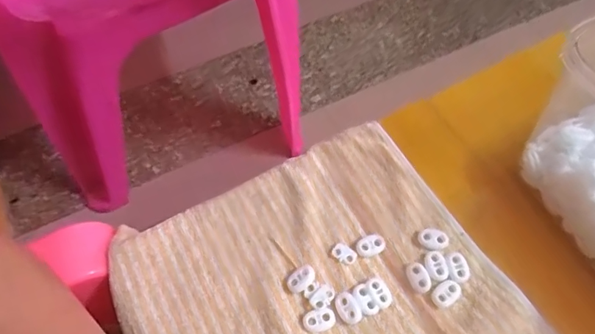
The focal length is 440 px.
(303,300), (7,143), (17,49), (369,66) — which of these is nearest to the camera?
(303,300)

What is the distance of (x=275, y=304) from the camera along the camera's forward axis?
0.315 m

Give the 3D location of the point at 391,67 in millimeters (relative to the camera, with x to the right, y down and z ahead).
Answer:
(233, -247, 1100)

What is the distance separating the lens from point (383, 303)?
316mm

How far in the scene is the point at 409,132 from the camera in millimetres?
393

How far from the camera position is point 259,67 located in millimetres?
1038

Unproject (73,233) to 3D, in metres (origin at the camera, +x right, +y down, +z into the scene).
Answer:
(-0.176, 0.052, 0.348)

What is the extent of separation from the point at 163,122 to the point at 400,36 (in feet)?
2.078

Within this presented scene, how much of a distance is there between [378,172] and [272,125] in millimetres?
649

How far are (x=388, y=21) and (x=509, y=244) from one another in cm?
91.2

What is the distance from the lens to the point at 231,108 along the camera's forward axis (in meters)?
0.999

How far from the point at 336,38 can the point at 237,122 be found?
35.4 cm

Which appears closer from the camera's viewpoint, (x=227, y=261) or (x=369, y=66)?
(x=227, y=261)

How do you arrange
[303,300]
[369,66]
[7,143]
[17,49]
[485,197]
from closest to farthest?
1. [303,300]
2. [485,197]
3. [17,49]
4. [7,143]
5. [369,66]

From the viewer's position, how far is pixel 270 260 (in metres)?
0.333

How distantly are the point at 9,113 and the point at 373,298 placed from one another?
2.887 feet

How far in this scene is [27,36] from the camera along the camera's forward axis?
633mm

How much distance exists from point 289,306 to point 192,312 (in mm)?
69

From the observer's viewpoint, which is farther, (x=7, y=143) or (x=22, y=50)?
(x=7, y=143)

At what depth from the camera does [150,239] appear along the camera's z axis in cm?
34.1

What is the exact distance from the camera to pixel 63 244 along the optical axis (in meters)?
0.340

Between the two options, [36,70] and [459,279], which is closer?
[459,279]

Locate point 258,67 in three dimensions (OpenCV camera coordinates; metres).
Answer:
(-0.091, -0.232, 1.038)
